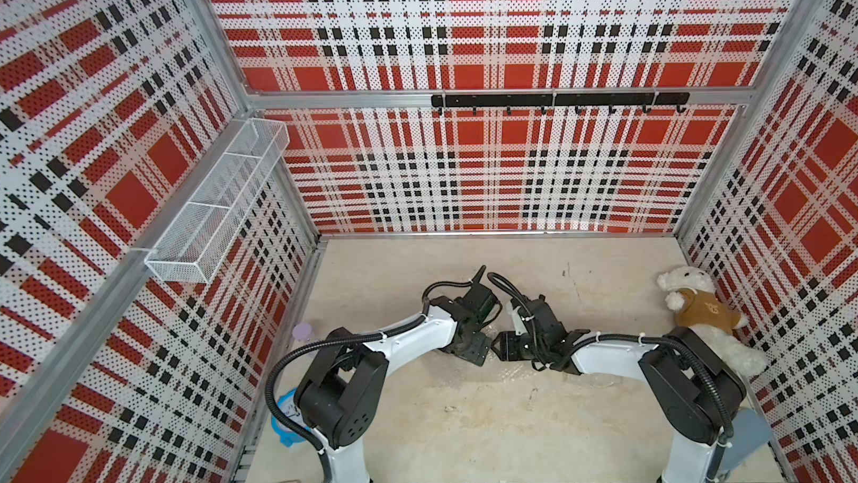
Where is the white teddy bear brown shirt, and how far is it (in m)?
(690, 292), 0.981 m
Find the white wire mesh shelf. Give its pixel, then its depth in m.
(232, 183), 0.815 m
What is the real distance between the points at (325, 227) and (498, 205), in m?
0.566
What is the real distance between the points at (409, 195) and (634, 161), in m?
0.654
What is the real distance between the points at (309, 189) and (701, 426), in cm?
110.1
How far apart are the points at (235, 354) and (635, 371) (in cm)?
85.3
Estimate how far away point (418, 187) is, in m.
1.154
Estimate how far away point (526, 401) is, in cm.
89.5
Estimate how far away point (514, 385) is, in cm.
92.3
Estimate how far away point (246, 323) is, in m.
0.933
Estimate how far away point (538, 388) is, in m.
0.916
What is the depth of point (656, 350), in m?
0.539
